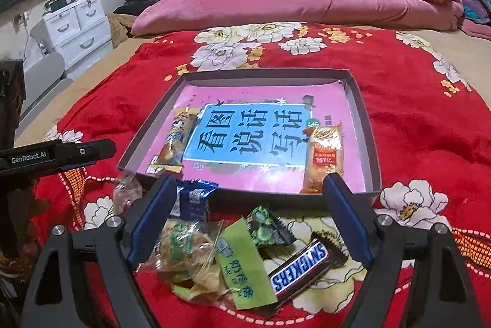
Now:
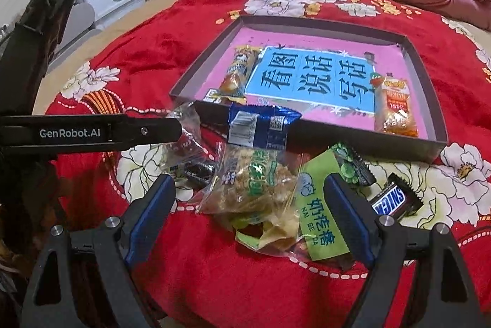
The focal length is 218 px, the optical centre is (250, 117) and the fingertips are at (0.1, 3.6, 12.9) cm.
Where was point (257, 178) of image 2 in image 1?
[176, 247]
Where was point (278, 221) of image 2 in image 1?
[200, 279]
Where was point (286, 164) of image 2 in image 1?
[206, 231]
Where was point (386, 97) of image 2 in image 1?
[313, 151]
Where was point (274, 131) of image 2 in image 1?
[194, 203]
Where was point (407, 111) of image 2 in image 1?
[335, 163]
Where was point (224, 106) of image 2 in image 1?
[158, 179]
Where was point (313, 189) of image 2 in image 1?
[231, 252]
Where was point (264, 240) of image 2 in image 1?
[192, 293]
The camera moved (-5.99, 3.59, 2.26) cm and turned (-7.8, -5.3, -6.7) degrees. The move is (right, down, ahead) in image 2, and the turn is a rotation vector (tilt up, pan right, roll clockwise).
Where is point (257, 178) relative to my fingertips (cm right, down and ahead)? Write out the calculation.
Same point in image 1: (176, 247)
Lens distortion: too large to triangulate
Depth ≈ 14.0 cm
Right of the camera = (x − centre x) × depth ÷ focal length = (257 − 250) × 14.0 ÷ 218 = 0.4 cm
Down from the camera = (y − centre y) × depth ÷ focal length = (178 − 117) × 14.0 ÷ 218 = 3.9 cm
From the fingertips = (right, down, depth) − fingertips = (0.4, 3.9, 14.0) − (0.1, 3.6, 12.9) = (0.3, 0.3, 1.1) cm
Is that point where the fingertips would close? maybe
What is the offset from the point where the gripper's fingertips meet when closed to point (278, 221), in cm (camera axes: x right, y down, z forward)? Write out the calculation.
Same point in image 1: (200, 279)
Lens distortion: too large to triangulate
Depth ≈ 13.5 cm
Right of the camera ≈ 1.8 cm
Down from the camera ≈ 7.1 cm
From the fingertips = (right, down, depth) − fingertips = (1.8, 7.1, 13.5) − (0.1, 3.6, 12.9) = (1.7, 3.5, 0.6) cm
Is that point where the fingertips would close? no
